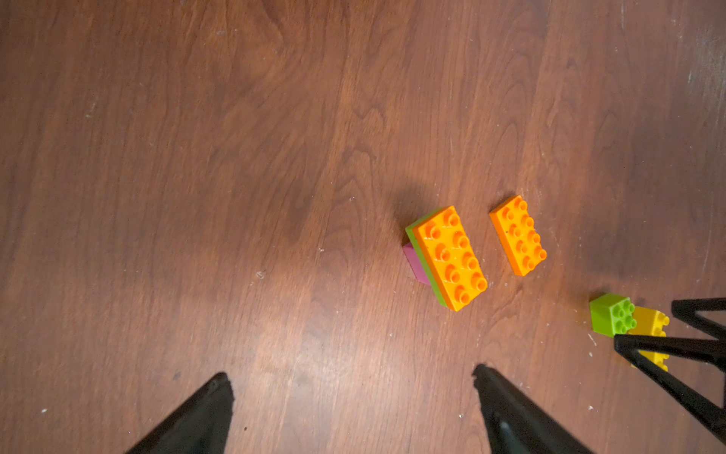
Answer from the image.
the partly built carrot offset left or right: right by 66 millimetres
left or right the loose orange brick: right
